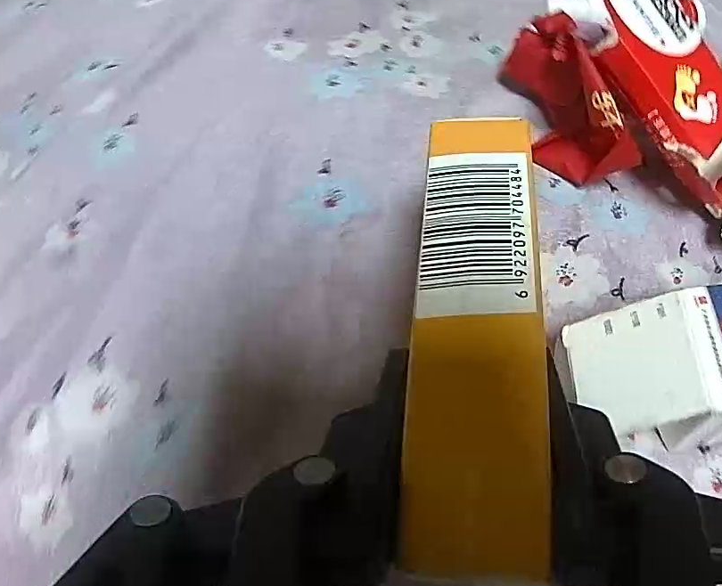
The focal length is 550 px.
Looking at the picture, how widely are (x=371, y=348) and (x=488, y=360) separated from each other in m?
0.066

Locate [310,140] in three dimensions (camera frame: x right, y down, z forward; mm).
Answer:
(-20, -58, 206)

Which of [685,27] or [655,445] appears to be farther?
[685,27]

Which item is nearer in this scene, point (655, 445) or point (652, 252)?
point (655, 445)

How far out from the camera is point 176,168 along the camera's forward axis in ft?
0.655

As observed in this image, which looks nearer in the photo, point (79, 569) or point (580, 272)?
point (79, 569)

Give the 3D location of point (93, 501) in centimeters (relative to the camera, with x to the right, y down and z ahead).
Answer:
(-7.6, 5.9, 13.2)

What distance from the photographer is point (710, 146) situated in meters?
0.157

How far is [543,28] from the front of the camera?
0.638 feet

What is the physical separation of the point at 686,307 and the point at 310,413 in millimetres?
101

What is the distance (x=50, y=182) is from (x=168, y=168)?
0.183 ft

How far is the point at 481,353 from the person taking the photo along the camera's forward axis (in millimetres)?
95

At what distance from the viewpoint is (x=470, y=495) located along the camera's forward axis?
81mm

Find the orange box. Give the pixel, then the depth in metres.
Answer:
(478,308), 0.099 metres

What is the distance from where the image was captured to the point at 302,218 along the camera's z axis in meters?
0.184

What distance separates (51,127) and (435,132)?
0.192 meters

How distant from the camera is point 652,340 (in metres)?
0.119

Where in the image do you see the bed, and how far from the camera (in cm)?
(161, 130), 21.3 cm

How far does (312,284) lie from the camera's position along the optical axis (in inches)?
6.65
